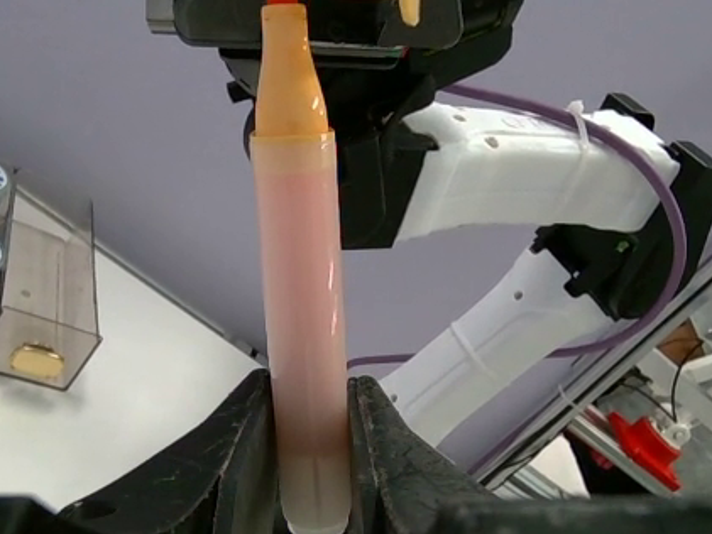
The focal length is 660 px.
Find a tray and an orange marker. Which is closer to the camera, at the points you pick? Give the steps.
Tray: at (71, 296), depth ≈ 62.1 cm
Orange marker: at (301, 272), depth ≈ 11.9 cm
Depths: 11.9 < 62.1
Answer: orange marker
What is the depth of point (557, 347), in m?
0.467
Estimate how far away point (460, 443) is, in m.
0.900
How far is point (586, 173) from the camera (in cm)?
36.6
